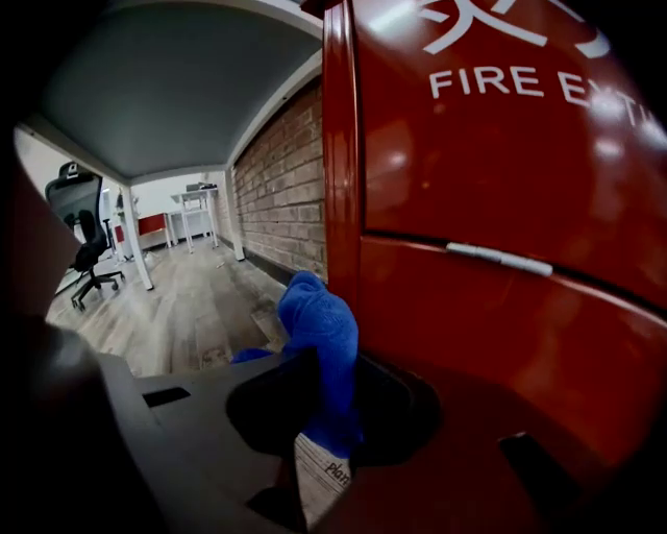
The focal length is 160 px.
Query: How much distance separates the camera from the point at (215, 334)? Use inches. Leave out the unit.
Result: 16.3
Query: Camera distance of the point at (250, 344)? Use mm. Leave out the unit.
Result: 385
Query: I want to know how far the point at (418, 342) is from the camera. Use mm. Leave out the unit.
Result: 64
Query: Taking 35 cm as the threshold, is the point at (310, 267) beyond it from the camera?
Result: Yes.
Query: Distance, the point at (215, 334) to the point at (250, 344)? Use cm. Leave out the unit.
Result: 15.3
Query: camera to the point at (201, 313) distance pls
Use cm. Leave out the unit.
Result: 50.9
